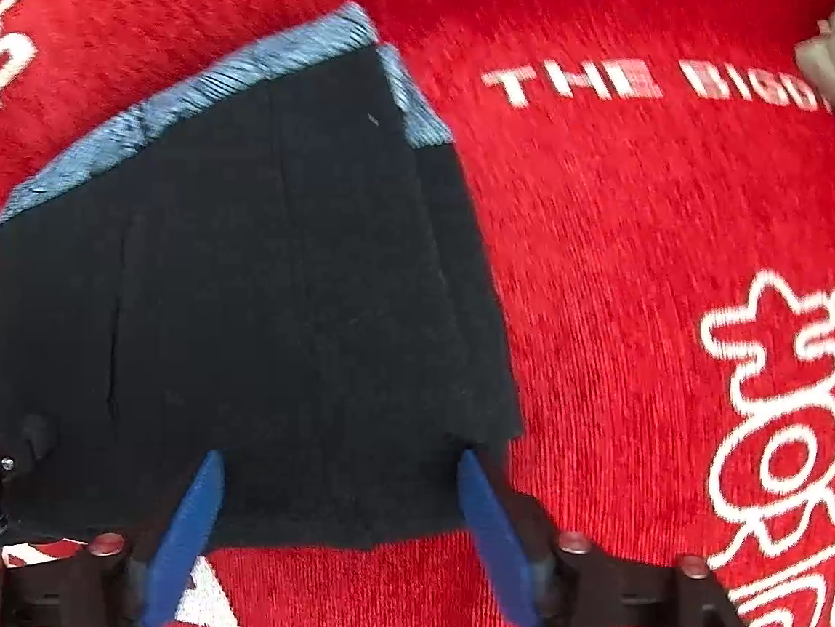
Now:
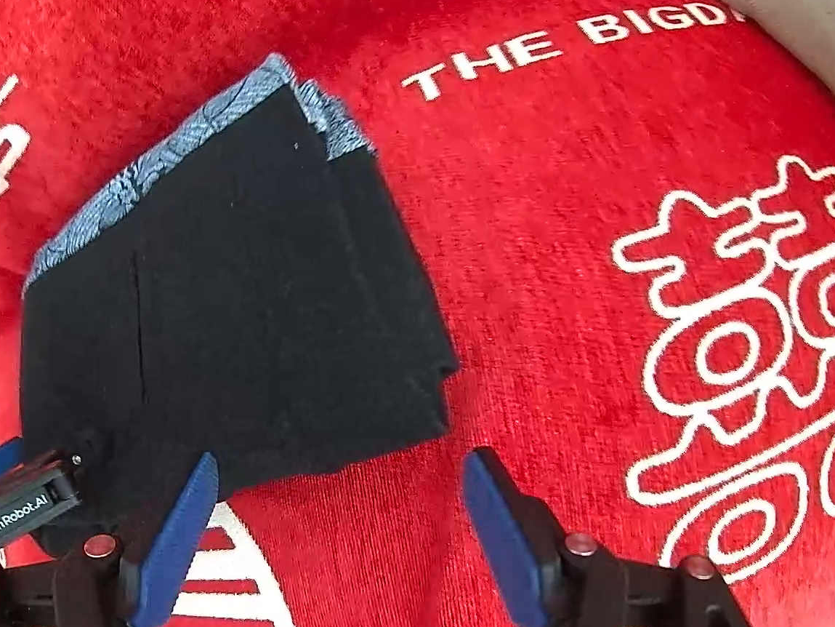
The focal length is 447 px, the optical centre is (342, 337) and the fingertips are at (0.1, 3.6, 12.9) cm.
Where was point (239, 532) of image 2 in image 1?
[204, 574]
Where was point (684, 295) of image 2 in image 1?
[761, 391]
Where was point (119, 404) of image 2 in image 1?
[78, 392]
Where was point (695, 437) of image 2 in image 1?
[743, 544]
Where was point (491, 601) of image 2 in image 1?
out of view
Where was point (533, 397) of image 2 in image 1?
[595, 482]
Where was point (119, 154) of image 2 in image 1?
[131, 89]
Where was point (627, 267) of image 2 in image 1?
[712, 348]
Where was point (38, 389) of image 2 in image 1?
out of view
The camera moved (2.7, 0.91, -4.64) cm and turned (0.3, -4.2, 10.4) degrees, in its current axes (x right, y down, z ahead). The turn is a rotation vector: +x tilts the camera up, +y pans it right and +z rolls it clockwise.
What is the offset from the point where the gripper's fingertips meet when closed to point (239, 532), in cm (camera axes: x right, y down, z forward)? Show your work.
Match in image 1: (204, 574)
Lens distortion: too large to triangulate
Estimated depth: about 22.6 cm
Right of the camera: about -5.7 cm
Down from the camera: about 10.7 cm
Offset = (right, down, depth) - fingertips = (-5.7, 10.7, 22.6) - (0.1, 3.6, 12.9) = (-5.8, 7.1, 9.7) cm
Would closing now pinch that exact spot? no
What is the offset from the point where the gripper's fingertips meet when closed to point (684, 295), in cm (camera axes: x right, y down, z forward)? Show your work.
Match in image 1: (761, 391)
Lens distortion: too large to triangulate
Estimated depth: about 15.0 cm
Right of the camera: about 14.7 cm
Down from the camera: about -1.8 cm
Offset = (right, down, depth) - fingertips = (14.7, -1.8, 15.0) - (0.1, 3.6, 12.9) = (14.6, -5.4, 2.1) cm
Would closing now pinch that exact spot? no
